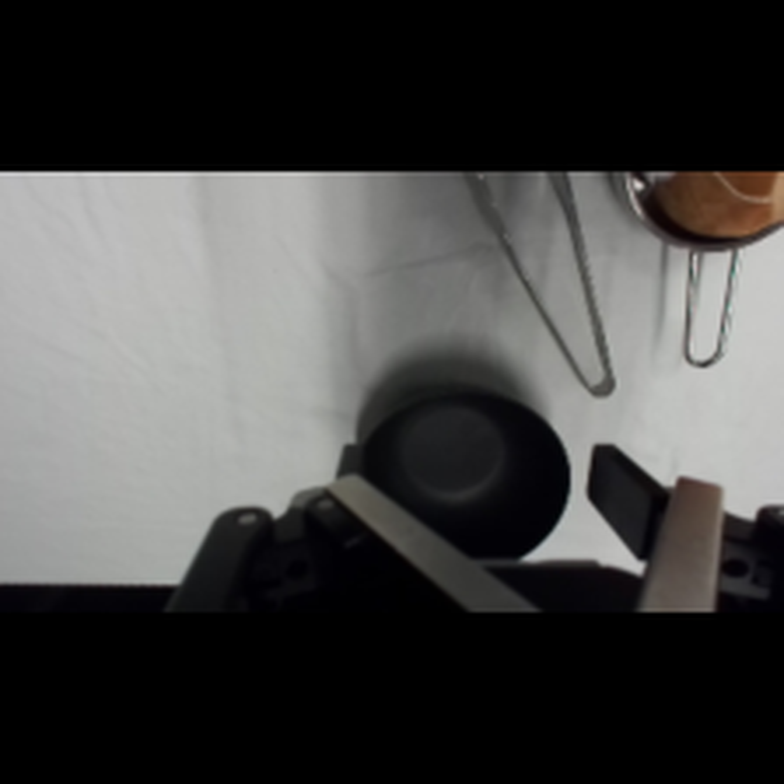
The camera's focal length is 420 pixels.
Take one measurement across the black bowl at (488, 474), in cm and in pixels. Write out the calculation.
Physical size: about 15.8 cm
Opposite edges: (400, 411), (553, 522)
Size in the image = sqrt((553 - 400)^2 + (522 - 411)^2) = 189 px
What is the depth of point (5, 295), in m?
0.35
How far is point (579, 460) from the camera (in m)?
0.40
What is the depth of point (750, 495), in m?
0.40
